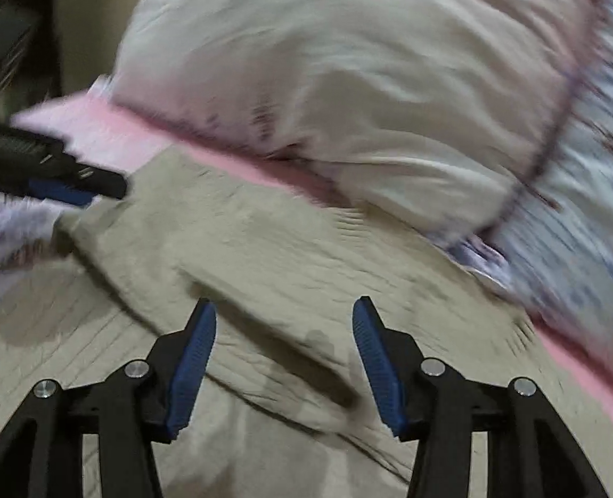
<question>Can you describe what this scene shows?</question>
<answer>Two black gripper fingers with blue pads reach in from the bottom over a rumpled beige piece of fabric, and part of another black and blue gripper shows at the left. Behind the fabric are a pale pillow with pinkish areas, some pink bedding and a light blue patterned fabric.</answer>
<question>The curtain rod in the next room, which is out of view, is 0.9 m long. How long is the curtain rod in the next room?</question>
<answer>The curtain rod in the next room is 0.9 m long.</answer>
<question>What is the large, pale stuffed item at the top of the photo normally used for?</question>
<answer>Resting your head on</answer>
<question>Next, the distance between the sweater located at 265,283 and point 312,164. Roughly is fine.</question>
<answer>14cm</answer>
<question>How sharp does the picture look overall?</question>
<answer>Soft and slightly blurry</answer>
